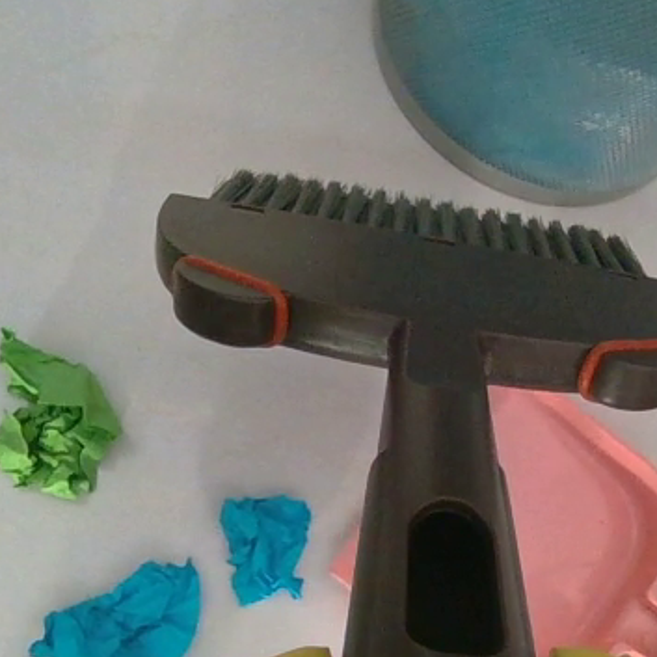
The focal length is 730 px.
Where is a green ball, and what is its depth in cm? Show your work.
Location: (58, 415)
Edges: (13, 479), (70, 364)
Span in pixels = √((70 - 13)² + (479 - 364)²) = 128 px
Actual span ≈ 5.6 cm
Distance = focal length · actual span / span in pixels = 730 · 5.6 / 128 = 31.9 cm
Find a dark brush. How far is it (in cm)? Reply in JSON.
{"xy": [427, 294], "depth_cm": 16.9}
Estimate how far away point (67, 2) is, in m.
0.380
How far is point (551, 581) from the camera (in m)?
0.368
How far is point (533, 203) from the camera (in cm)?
42.9
